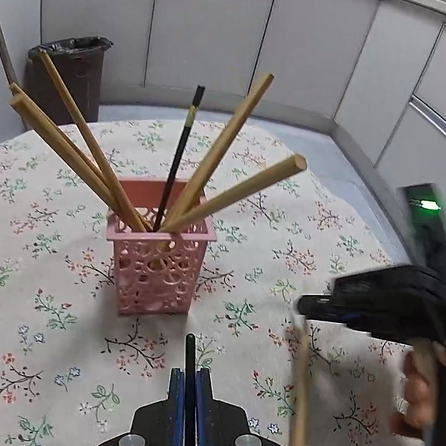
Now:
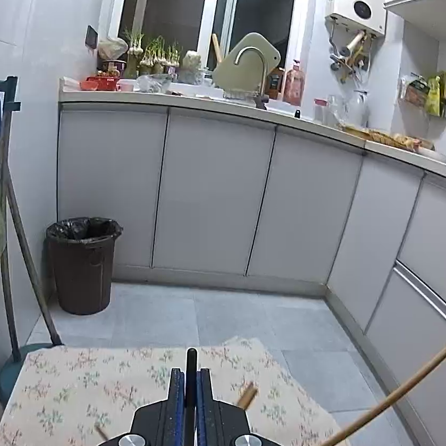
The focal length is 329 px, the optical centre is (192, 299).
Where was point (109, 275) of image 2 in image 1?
[97, 93]
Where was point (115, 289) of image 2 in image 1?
[103, 110]
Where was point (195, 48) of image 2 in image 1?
out of view
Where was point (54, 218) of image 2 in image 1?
[38, 41]
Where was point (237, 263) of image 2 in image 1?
[237, 86]
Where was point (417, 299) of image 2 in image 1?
[434, 135]
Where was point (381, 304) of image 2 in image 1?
[394, 138]
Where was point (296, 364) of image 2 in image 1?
hidden
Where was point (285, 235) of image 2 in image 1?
[290, 60]
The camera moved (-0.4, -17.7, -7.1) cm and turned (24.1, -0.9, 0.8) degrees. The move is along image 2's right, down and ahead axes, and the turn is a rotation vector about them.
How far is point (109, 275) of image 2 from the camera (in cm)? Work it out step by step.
Match in image 1: (97, 93)
Lens distortion: too large to triangulate
Estimated depth ≈ 118.8 cm
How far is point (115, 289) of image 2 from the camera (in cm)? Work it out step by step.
Match in image 1: (103, 110)
Lens distortion: too large to triangulate
Estimated depth ≈ 136.5 cm
